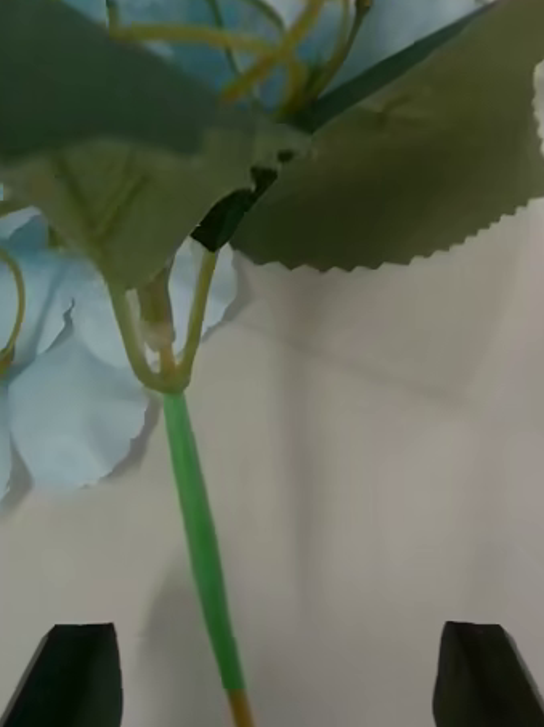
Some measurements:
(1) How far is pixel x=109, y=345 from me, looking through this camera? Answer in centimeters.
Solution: I'd estimate 13.7 centimeters.
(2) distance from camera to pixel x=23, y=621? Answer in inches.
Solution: It's roughly 5.0 inches from the lens.
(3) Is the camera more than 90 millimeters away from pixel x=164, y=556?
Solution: Yes
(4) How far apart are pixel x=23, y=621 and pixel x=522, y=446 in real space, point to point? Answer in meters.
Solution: My estimate is 0.112 meters.
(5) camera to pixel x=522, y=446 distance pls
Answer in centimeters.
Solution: It's about 14.3 centimeters away.
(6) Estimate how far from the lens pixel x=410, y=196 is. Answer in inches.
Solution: Its depth is about 5.8 inches.
